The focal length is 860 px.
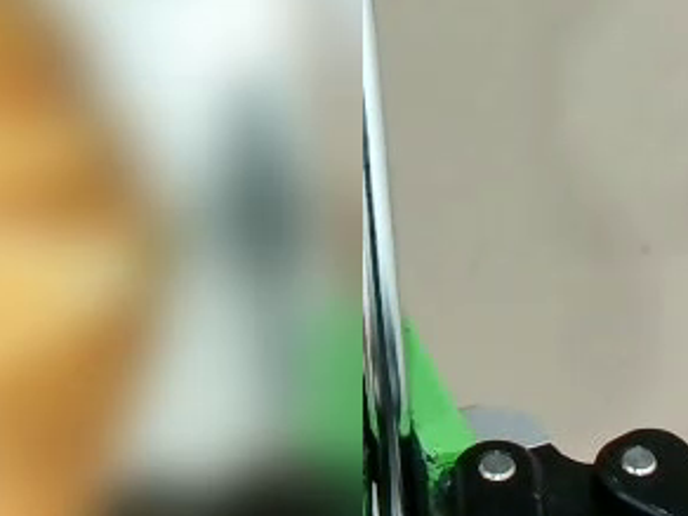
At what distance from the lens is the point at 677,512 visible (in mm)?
95

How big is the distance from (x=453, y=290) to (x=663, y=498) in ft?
0.731

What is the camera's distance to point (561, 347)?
12.89 inches

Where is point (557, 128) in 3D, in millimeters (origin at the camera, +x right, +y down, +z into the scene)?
(76, -46, 295)

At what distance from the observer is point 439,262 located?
12.44 inches

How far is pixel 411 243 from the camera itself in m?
0.314

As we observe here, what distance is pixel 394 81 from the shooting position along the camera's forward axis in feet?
0.957

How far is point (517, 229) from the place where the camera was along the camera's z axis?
31.0 cm

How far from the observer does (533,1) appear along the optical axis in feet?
0.914

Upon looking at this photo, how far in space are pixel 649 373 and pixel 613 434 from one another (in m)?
0.032

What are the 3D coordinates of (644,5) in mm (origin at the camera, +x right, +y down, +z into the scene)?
(105, -87, 277)

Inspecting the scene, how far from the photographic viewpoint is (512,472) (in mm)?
104

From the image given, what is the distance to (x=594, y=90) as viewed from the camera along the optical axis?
289 millimetres

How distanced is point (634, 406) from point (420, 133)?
14.6 centimetres

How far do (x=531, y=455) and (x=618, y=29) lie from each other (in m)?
0.215

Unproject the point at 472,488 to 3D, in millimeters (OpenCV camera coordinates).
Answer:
(15, 29, 102)
